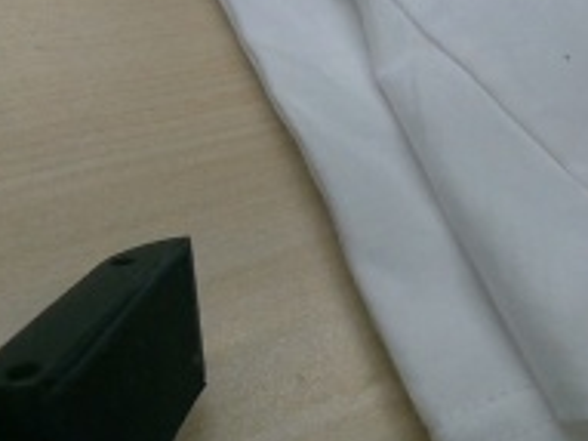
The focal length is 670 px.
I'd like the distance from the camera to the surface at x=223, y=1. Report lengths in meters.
About 0.16 m.
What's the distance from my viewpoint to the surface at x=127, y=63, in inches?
6 in, roughly.
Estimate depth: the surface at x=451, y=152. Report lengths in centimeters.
Looks like 14 cm.
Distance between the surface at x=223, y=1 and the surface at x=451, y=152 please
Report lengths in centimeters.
They're about 7 cm apart.
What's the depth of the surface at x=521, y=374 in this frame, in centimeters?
11 cm, roughly.
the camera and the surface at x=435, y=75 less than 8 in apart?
Yes.
